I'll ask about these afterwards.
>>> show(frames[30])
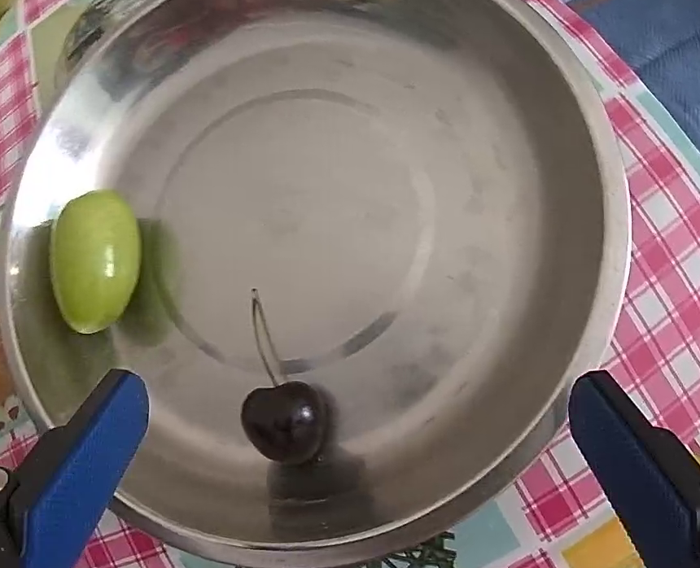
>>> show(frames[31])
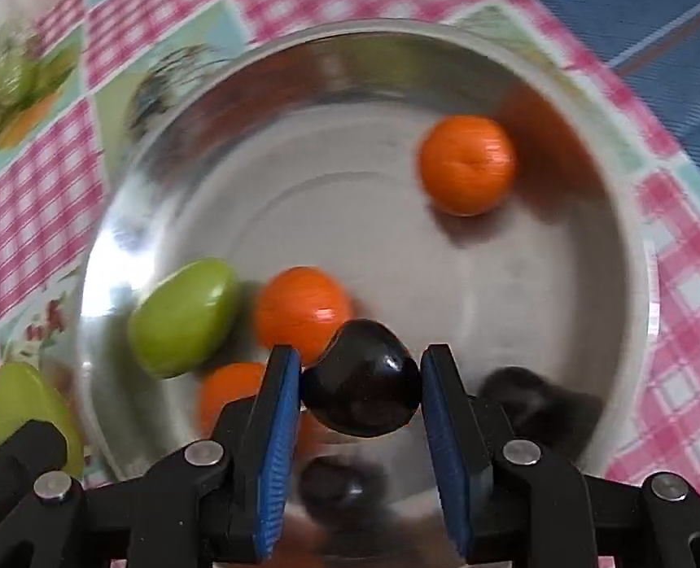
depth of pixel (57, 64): 339 millimetres
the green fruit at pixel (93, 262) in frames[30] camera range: 161 millimetres
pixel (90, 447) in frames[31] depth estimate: 223 millimetres
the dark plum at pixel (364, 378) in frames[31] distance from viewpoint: 113 millimetres
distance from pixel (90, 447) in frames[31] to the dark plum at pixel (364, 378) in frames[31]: 186 millimetres
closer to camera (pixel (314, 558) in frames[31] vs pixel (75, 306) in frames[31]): pixel (314, 558) in frames[31]
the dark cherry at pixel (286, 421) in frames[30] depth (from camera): 151 millimetres
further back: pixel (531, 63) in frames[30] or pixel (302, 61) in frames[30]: pixel (302, 61) in frames[30]
